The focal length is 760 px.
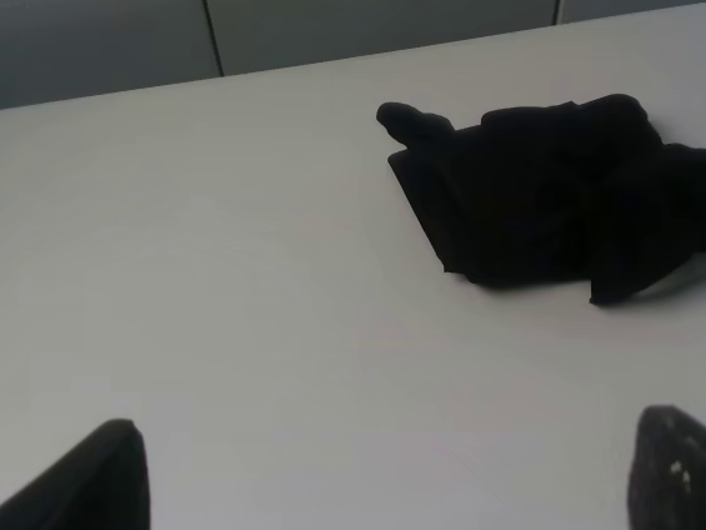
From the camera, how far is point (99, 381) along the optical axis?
0.519m

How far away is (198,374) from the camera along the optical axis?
0.518 m

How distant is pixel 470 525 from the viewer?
1.438 ft

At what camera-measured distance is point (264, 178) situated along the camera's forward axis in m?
0.645

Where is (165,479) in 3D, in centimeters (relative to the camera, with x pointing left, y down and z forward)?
(11.4, 13.1, 46.9)

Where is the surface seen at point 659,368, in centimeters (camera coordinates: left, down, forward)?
(-19.6, 6.6, 49.4)

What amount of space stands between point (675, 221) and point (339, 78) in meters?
0.352

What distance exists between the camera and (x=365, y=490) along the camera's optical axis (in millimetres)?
457

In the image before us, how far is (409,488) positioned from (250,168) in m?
0.318

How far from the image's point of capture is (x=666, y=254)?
50.9cm

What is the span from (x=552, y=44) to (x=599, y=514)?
47.7cm

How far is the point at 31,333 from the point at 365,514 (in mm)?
276

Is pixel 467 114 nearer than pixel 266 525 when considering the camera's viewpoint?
No

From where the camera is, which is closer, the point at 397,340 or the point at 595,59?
the point at 397,340

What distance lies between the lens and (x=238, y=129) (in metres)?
0.690

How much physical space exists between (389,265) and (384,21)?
409mm

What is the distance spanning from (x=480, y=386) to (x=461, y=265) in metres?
0.100

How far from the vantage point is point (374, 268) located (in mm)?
571

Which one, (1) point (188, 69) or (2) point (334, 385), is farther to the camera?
(1) point (188, 69)

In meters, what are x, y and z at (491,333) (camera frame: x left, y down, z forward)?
(-0.095, 0.047, 0.524)

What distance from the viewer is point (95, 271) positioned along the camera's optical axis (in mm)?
584
